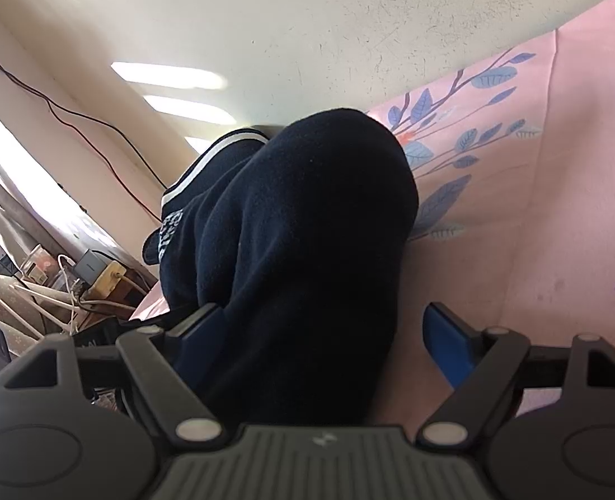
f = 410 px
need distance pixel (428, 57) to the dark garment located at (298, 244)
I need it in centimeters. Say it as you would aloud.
thirty-one centimetres

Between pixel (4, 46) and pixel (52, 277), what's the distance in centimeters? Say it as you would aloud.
fifty-four centimetres

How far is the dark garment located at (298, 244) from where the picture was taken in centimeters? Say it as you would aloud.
seventeen centimetres

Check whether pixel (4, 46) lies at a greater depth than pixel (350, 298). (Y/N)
Y

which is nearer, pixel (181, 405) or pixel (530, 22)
pixel (181, 405)

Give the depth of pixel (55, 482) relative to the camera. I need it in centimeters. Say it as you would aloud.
four centimetres

